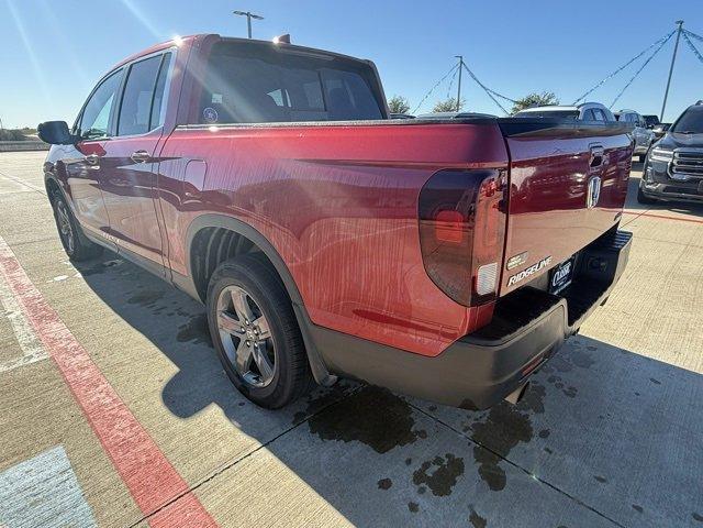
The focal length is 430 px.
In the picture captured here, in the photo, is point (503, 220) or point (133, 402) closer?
point (503, 220)

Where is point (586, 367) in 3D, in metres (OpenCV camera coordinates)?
(1.50, 0.66, 2.71)

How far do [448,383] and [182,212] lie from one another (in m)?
1.79

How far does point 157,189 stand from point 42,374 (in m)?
1.42

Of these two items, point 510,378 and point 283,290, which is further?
point 283,290

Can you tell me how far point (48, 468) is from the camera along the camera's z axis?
2004 mm

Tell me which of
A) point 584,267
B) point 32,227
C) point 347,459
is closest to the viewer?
point 347,459

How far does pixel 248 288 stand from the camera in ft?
7.11

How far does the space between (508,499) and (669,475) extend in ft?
2.53

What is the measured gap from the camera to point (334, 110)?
3244 mm

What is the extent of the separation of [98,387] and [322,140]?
2121 millimetres

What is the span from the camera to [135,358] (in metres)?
2.95

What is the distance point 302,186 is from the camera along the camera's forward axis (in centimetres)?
172

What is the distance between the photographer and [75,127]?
4.50m

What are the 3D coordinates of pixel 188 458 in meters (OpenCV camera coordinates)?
(-0.79, 0.94, 2.05)

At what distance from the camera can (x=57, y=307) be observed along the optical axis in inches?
149

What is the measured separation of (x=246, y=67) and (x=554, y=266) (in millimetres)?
2216

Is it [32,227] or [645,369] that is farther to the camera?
[32,227]

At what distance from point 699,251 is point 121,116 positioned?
623cm

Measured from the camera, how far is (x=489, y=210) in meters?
1.33

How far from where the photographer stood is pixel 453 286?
140 centimetres

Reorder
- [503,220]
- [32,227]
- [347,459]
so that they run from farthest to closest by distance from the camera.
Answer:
[32,227], [347,459], [503,220]

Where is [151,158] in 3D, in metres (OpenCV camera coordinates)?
(-1.27, -0.66, 2.69)
